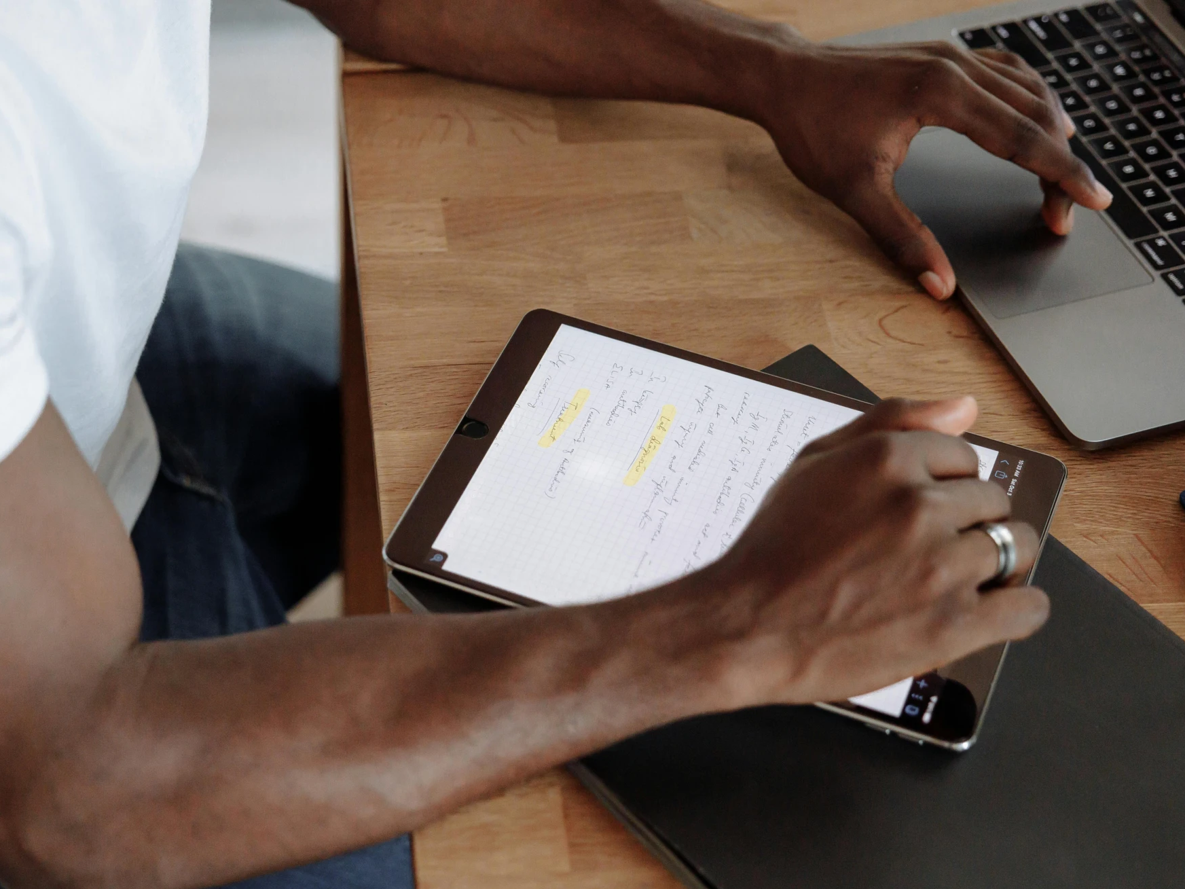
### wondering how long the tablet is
0.246 metres

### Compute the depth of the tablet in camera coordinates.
0.731 metres

